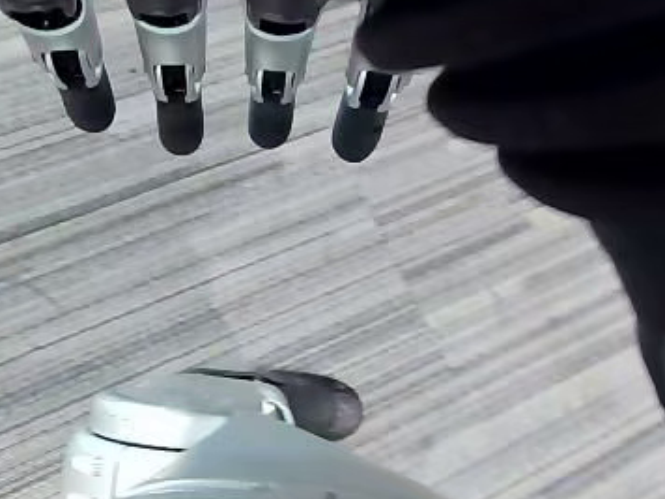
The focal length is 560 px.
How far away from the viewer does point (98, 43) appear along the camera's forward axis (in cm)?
14.4

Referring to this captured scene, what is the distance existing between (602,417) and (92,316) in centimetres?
58.3

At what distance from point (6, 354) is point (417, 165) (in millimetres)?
496

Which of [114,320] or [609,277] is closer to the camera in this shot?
[114,320]

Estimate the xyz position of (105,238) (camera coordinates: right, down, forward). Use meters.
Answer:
(-0.241, -0.012, 0.578)

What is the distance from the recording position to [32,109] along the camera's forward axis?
581 millimetres

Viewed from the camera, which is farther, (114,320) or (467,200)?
(467,200)

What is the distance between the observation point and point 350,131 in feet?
0.540

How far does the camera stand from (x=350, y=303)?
63.6 centimetres

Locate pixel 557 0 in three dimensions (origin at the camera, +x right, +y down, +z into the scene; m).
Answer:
(0.024, -0.027, 0.061)

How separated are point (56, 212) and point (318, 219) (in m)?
0.283

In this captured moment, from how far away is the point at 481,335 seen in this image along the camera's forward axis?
0.671 metres

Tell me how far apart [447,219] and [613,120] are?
2.072 feet

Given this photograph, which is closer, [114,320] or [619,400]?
[114,320]

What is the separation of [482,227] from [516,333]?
13.0 cm

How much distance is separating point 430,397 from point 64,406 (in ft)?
1.254

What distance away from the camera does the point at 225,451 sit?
0.606ft

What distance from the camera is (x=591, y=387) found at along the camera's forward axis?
69.5 cm

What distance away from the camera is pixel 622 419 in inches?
27.46

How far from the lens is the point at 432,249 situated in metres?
0.676

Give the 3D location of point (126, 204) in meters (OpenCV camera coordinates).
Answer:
(-0.224, -0.049, 0.590)
